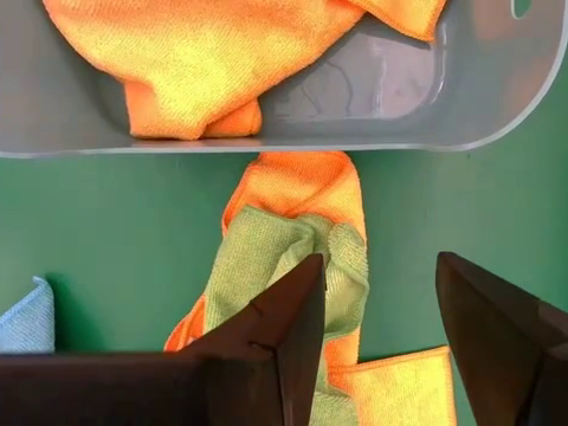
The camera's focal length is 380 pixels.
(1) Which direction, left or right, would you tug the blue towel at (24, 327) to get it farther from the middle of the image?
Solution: Left.
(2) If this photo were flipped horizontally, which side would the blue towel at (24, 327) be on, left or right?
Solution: Right.
